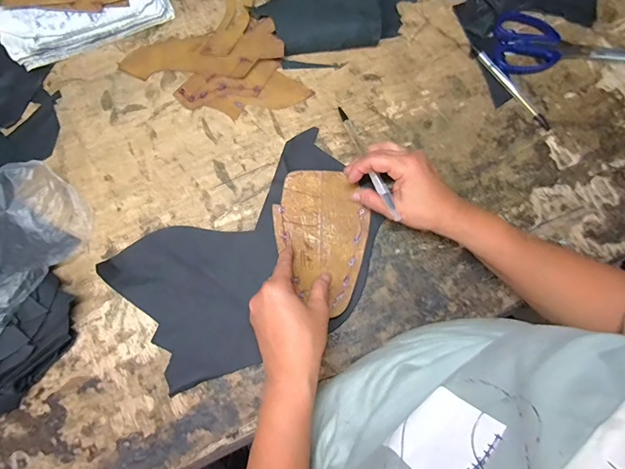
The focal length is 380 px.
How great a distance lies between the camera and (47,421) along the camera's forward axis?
37.2 cm

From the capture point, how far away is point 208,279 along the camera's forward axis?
410mm

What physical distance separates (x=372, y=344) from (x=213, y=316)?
16.9 cm

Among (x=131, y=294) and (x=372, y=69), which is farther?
(x=372, y=69)

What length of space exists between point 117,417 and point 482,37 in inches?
23.38

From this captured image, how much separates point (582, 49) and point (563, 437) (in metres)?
0.474

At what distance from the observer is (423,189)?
1.223ft

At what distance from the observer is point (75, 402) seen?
14.89 inches

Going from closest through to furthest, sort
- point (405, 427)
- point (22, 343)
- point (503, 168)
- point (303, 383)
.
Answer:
point (405, 427) < point (303, 383) < point (22, 343) < point (503, 168)

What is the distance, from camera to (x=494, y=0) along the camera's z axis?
475 millimetres

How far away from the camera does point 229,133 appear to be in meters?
0.440

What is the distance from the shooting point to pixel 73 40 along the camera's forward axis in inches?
17.08

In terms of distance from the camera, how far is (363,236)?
1.374 ft

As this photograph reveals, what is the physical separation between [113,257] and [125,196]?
7.0cm

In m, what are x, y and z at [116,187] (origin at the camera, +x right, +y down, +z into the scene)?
(-0.227, -0.055, 0.423)

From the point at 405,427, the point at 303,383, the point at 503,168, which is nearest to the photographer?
the point at 405,427

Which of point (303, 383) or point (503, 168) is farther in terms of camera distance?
point (503, 168)

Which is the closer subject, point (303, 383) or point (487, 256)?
point (303, 383)

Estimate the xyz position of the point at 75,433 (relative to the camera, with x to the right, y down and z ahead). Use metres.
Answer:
(-0.233, 0.193, 0.372)

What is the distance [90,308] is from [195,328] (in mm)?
117

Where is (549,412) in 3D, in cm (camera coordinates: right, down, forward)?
(12.6, 9.4, 21.6)

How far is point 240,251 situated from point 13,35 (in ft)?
1.238

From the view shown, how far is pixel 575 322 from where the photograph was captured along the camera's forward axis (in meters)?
0.349
